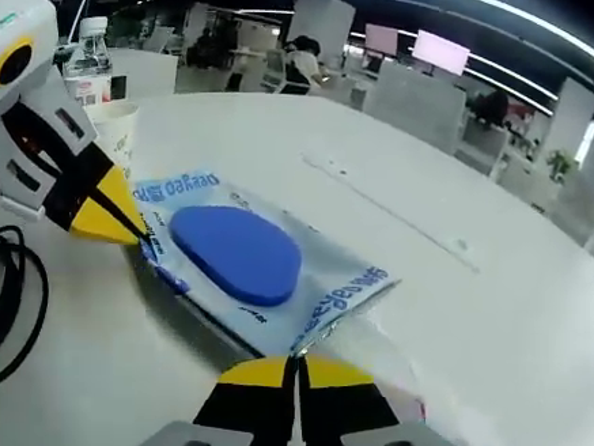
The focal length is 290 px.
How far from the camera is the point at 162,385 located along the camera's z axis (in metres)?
0.126

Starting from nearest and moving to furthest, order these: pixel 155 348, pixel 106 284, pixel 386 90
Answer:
pixel 155 348 < pixel 106 284 < pixel 386 90

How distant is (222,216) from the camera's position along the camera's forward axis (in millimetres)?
215

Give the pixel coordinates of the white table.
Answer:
(537, 305)

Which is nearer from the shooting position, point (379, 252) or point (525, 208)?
point (379, 252)

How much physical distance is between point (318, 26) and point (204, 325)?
4.713 metres

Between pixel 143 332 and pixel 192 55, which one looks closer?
pixel 143 332

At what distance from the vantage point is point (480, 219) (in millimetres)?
429

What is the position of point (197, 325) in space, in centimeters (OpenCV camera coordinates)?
(-6.2, 6.4, 16.5)

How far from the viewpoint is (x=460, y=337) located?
0.667 feet

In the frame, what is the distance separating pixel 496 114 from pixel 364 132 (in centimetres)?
231.6

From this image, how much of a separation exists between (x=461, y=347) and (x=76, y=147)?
0.314 metres

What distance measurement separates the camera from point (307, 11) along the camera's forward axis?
11.947 feet

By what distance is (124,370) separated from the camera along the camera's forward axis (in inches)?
4.90

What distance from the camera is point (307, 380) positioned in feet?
0.291

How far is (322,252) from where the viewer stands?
214mm

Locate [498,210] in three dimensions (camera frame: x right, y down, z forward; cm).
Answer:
(42.9, -3.0, 50.8)

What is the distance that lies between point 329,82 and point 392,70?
2113 mm
